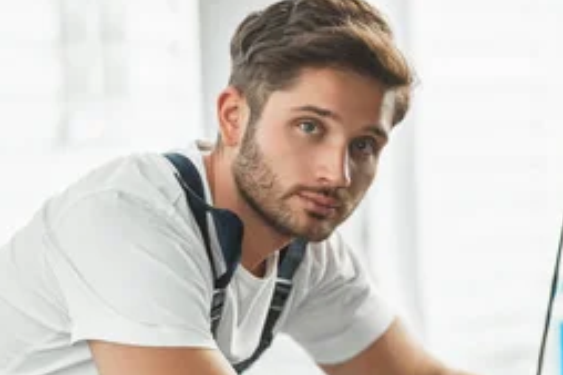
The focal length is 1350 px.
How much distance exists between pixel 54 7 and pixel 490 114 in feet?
8.79

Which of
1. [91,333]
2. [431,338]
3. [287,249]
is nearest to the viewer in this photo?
[91,333]

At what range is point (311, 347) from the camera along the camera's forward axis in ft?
8.98

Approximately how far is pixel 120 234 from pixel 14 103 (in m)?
2.50

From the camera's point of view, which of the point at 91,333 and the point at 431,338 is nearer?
the point at 91,333

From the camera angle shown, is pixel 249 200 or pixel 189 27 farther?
pixel 189 27

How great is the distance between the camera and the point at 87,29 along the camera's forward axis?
4.66 meters

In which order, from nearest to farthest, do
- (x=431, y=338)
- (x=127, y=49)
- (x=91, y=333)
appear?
(x=91, y=333) < (x=127, y=49) < (x=431, y=338)

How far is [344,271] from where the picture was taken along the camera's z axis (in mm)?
2661

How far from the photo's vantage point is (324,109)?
7.27 ft

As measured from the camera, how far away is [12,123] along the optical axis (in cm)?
447

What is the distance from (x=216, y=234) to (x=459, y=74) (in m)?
4.33

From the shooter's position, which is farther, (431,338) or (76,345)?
(431,338)

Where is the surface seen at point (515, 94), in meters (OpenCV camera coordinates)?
(1.16, -0.46, 6.71)

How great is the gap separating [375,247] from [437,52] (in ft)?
3.13

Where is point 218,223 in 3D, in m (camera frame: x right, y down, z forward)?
(-0.10, 0.06, 2.22)

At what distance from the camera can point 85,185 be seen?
2.23 m

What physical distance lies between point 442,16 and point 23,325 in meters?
4.33

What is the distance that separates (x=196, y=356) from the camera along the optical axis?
1.97 m

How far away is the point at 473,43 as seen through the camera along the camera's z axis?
6460 millimetres

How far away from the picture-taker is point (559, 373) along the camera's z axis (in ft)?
20.7

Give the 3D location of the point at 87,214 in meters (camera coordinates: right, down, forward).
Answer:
(-0.30, 0.04, 2.12)

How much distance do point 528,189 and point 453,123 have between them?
0.66 meters
